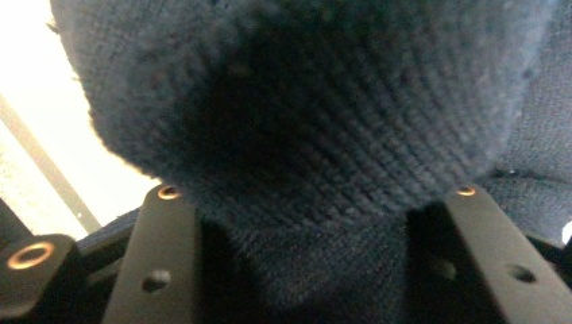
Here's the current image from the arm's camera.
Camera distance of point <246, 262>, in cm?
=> The distance between the lens and point <246, 262> is 6.9 cm.
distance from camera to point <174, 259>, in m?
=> From where the picture was taken, point <174, 259> is about 0.057 m away.
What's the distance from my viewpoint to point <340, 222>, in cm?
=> The estimated depth of point <340, 222> from the camera is 6.4 cm.
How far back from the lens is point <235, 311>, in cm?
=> Point <235, 311> lies at roughly 6.9 cm from the camera.
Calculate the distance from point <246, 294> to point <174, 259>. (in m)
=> Measured point to point, point <246, 294> and point <174, 259> are 0.021 m apart.
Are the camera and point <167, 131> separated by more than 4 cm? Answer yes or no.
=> yes
